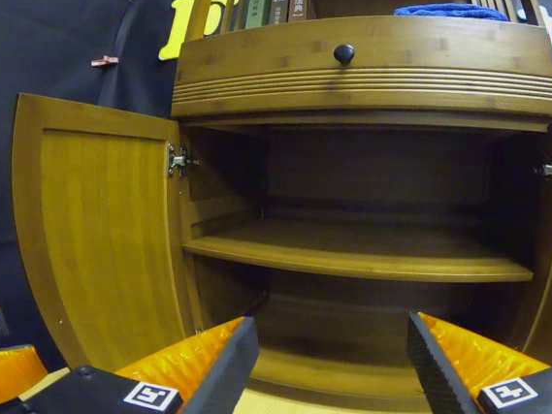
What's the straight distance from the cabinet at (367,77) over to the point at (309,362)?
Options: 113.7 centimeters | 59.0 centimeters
59.0 centimeters

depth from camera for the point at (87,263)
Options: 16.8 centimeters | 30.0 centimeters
30.0 centimeters

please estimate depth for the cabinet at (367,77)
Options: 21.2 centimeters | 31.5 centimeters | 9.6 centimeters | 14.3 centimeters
31.5 centimeters

